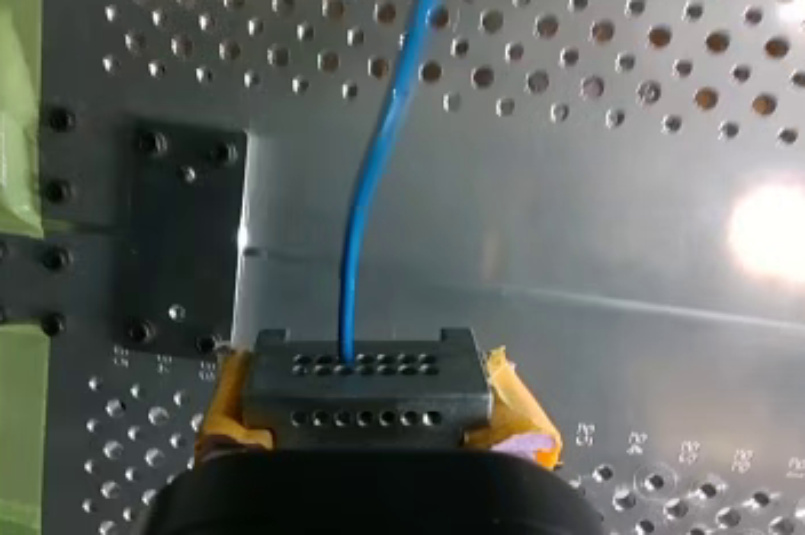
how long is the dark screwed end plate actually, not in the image roughly 0.096 m
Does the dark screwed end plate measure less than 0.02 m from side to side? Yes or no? no
